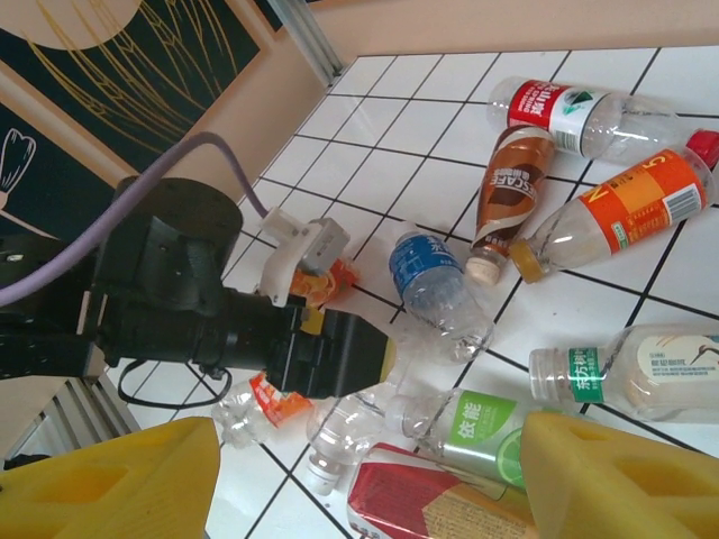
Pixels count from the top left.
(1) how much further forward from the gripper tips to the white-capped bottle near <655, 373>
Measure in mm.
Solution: 155 millimetres
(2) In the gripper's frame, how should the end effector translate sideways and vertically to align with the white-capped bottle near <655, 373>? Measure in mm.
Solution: 186 millimetres right, 109 millimetres down
